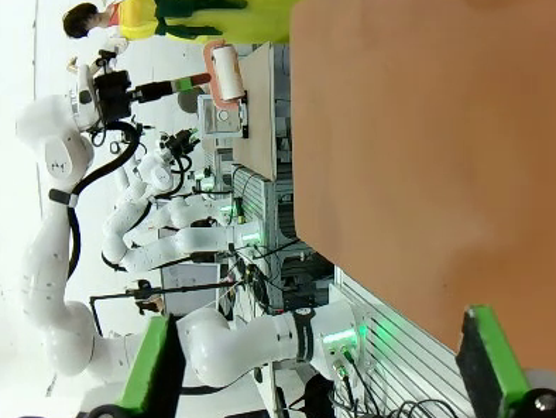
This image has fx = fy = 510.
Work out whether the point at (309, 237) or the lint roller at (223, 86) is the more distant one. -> The point at (309, 237).
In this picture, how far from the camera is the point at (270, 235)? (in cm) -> 217.8 centimeters.
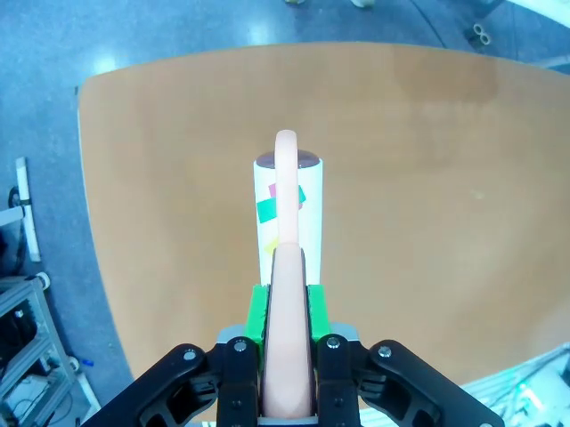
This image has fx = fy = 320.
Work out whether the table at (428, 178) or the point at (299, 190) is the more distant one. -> The table at (428, 178).
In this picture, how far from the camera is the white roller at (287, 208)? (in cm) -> 14.8 centimeters.
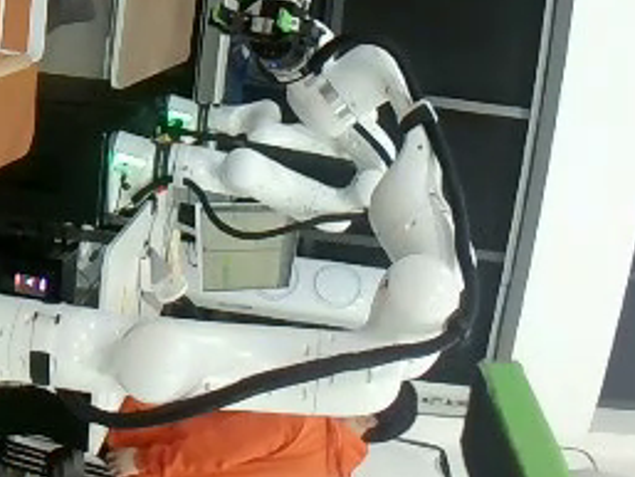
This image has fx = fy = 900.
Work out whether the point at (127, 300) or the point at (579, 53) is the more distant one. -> The point at (579, 53).
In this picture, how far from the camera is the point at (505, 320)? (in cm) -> 519.8 centimeters.
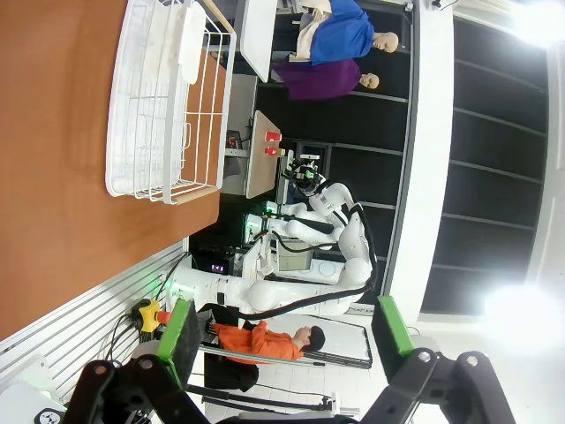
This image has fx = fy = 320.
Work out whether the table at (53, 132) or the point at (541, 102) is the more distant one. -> The point at (541, 102).
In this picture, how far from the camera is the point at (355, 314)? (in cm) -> 474.1 centimeters.
